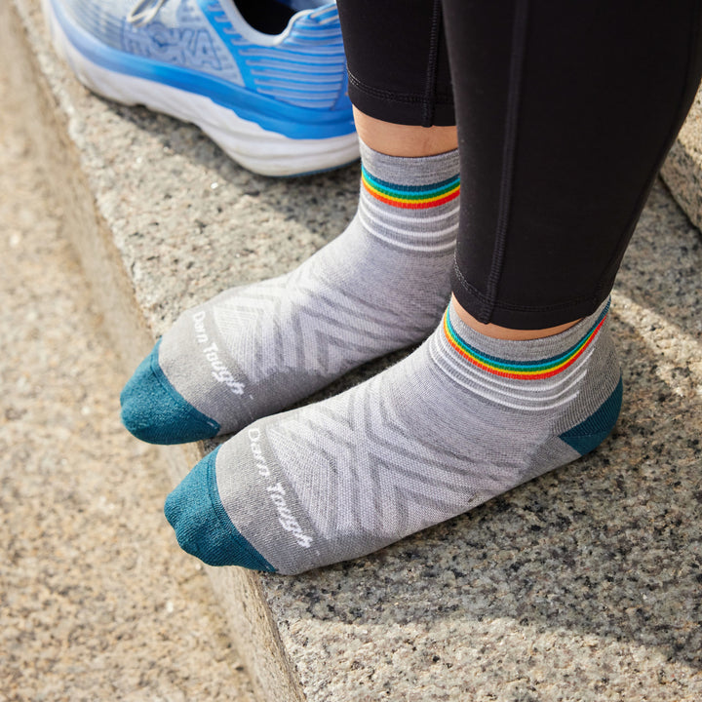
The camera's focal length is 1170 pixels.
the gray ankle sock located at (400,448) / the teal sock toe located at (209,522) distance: 105 millimetres
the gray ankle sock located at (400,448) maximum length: 239 millimetres
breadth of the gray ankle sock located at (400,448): 79 millimetres
